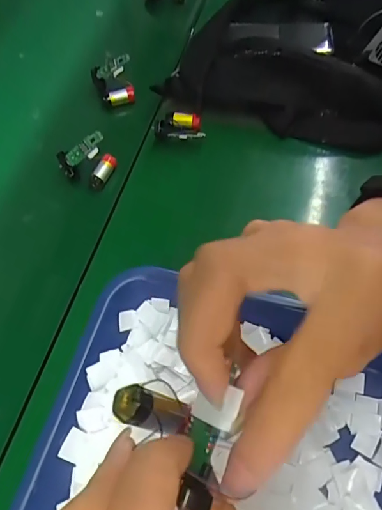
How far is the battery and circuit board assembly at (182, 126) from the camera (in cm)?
43.1
